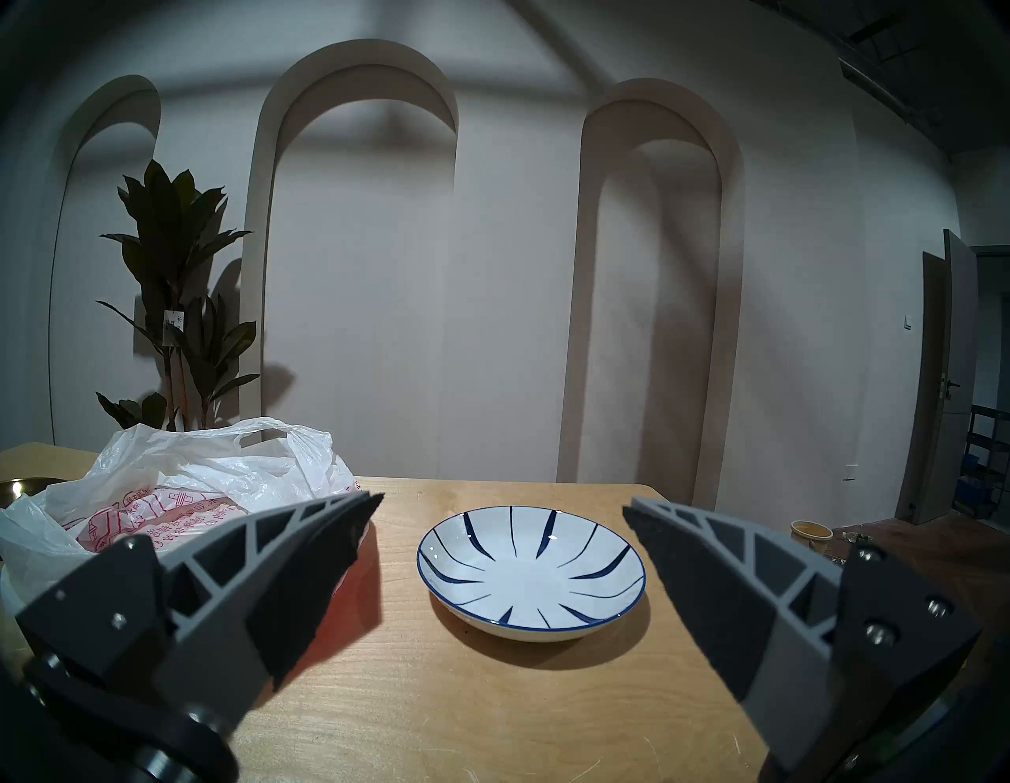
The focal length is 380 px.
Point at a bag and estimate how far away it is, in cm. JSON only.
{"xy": [163, 485], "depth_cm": 43.6}
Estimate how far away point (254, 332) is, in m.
1.36
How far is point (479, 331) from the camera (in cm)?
160.0
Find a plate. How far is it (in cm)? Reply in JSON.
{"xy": [520, 572], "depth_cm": 36.9}
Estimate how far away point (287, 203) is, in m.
1.55
